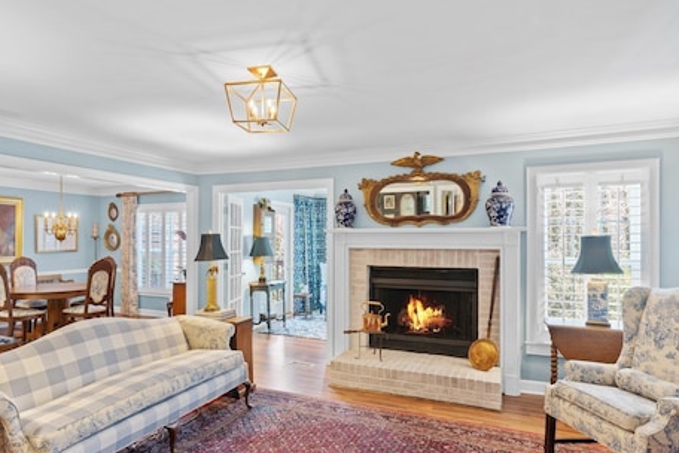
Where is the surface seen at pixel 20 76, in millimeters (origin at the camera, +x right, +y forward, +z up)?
(-1930, 2632, 900)

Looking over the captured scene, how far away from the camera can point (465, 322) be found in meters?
4.70

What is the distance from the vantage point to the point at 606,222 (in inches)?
164

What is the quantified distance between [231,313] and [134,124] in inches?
75.1

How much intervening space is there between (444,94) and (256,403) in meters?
2.87

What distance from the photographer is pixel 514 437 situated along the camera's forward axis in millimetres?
3290

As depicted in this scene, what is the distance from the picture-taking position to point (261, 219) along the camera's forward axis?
24.4ft

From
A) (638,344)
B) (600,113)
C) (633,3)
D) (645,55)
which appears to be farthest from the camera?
(600,113)

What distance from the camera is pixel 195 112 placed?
11.3ft

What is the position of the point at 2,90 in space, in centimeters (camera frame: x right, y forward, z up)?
(-222, 285, 89)

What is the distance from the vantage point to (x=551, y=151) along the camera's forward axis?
170 inches

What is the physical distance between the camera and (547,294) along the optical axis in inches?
171

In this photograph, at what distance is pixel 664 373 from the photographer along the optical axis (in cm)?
284

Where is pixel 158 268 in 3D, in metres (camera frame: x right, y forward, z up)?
(-3.37, 8.11, -0.79)

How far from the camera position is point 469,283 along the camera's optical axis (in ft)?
15.3

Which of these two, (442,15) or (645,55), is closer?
(442,15)

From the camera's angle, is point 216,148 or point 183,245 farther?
point 183,245

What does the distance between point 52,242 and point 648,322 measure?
858 cm

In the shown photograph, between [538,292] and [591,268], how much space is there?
70 cm

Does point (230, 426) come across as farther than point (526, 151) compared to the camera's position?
No

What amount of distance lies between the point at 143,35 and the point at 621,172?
3.96m

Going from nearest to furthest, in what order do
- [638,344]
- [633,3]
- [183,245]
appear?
[633,3] < [638,344] < [183,245]

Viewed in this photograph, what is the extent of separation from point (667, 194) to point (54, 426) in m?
4.73
